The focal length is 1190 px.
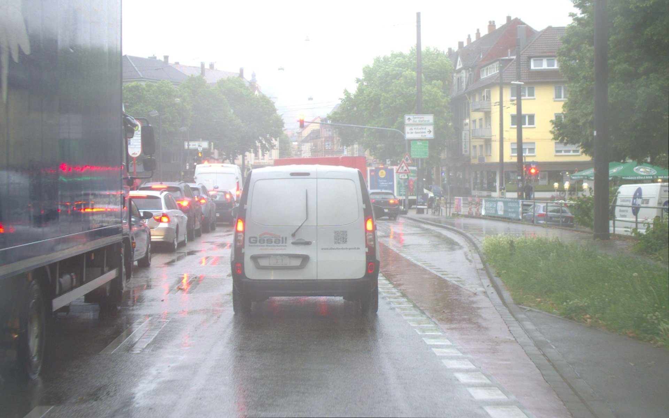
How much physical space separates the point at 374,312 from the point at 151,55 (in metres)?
7.36

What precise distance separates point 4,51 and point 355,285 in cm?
728

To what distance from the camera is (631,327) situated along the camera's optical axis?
12.1 meters

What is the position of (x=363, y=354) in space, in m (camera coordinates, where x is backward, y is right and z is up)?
(-13.42, 0.35, -1.67)

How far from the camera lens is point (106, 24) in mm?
6765

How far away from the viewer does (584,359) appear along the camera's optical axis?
415 inches

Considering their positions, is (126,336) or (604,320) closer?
(126,336)

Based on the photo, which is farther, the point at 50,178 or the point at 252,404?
the point at 252,404

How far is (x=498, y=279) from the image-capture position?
19876mm

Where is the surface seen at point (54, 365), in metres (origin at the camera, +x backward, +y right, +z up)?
(-6.64, -1.54, -0.89)

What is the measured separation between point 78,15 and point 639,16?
146 ft

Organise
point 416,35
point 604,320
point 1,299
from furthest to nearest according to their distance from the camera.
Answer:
point 416,35, point 604,320, point 1,299

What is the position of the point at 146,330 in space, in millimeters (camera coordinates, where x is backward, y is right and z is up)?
(-6679, -1041, -696)

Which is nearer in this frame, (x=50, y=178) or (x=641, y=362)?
(x=50, y=178)

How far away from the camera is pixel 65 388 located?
6673 mm

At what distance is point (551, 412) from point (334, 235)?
564cm

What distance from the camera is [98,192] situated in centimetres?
683

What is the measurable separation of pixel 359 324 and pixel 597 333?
2.71 metres

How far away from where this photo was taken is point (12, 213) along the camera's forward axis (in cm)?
666

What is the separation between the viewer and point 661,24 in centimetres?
4797

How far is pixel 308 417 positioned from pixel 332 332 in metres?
0.98

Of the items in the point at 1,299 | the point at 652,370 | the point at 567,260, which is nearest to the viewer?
the point at 1,299

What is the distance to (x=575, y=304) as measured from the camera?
15120mm
